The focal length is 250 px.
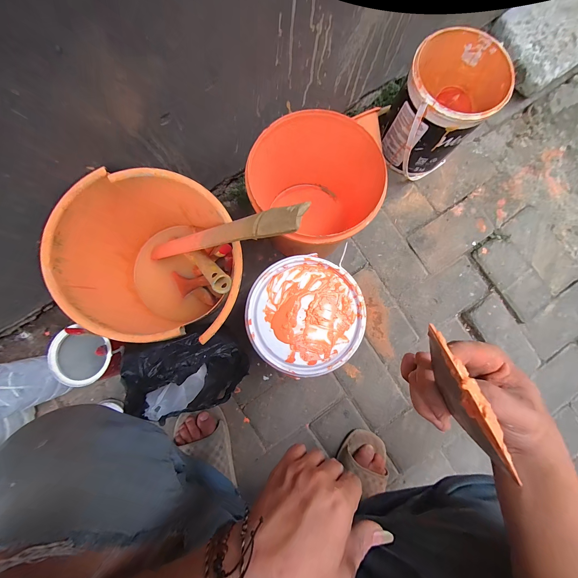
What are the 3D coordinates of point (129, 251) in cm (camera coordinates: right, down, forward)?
(-28.8, -6.7, 45.1)

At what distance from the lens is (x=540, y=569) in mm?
200

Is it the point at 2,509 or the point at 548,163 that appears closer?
the point at 2,509

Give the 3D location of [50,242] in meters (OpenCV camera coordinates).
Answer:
(-0.303, -0.059, 0.317)

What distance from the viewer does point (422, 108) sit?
45.0 cm

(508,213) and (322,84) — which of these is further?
(508,213)

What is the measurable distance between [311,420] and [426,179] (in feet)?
2.071

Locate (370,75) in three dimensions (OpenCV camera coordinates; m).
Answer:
(0.170, -0.447, 0.522)

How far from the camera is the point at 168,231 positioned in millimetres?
486

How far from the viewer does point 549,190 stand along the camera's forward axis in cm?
66.5

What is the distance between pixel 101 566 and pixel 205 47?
542mm

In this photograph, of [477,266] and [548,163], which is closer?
[477,266]

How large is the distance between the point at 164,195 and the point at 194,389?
338 mm

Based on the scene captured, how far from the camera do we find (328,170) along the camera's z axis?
0.527 metres

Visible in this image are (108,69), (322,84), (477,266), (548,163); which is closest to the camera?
(108,69)

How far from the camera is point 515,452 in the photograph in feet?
0.679

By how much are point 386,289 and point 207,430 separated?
484 millimetres

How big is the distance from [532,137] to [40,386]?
1277 mm

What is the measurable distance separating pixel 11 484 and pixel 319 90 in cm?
64.9

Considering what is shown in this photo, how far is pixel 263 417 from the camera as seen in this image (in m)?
0.533

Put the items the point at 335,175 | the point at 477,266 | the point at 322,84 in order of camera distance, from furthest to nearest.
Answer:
the point at 477,266 → the point at 335,175 → the point at 322,84

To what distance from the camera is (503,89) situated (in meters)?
0.462

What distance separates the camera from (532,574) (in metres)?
0.205
